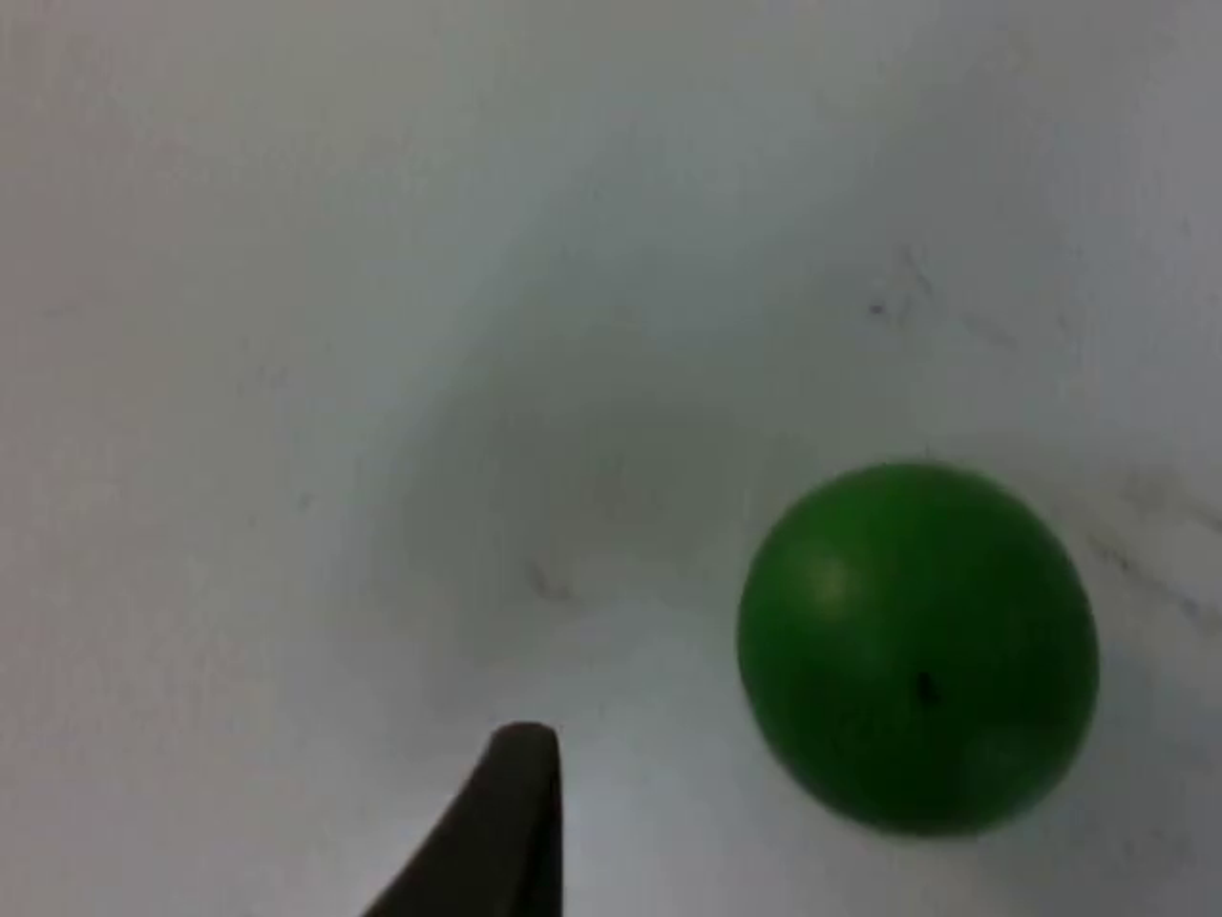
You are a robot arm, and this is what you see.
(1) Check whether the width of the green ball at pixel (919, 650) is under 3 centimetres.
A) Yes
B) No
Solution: B)
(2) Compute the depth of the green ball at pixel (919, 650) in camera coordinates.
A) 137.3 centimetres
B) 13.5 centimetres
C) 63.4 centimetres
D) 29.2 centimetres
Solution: B)
